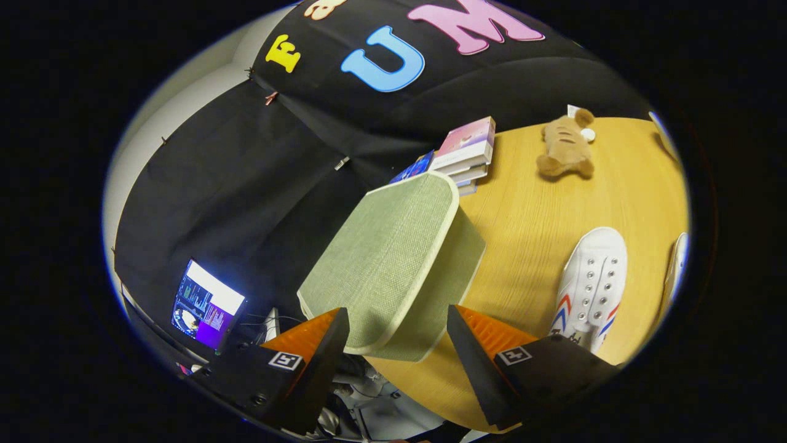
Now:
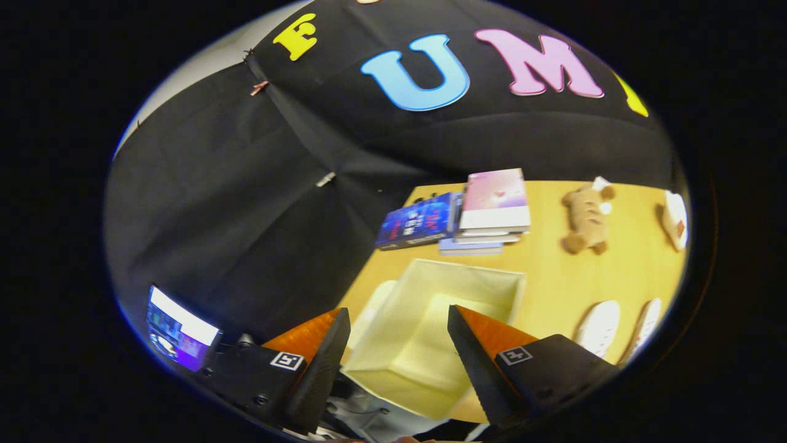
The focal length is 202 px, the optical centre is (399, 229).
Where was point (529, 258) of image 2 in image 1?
[502, 192]
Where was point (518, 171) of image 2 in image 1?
[488, 118]
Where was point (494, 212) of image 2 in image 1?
[456, 152]
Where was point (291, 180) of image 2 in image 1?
[312, 167]
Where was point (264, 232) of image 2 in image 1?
[291, 210]
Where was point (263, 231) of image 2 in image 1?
[290, 209]
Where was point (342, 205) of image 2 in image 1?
[361, 185]
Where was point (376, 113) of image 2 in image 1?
[366, 100]
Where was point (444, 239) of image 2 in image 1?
hidden
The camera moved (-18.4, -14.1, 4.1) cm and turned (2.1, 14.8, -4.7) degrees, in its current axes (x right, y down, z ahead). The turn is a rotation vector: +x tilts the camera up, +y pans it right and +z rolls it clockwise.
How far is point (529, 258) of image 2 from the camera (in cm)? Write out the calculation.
Match in image 1: (502, 192)
Lens distortion: too large to triangulate
Depth ≈ 40.1 cm
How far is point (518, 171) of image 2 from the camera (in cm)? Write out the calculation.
Match in image 1: (488, 118)
Lens distortion: too large to triangulate
Depth ≈ 49.9 cm
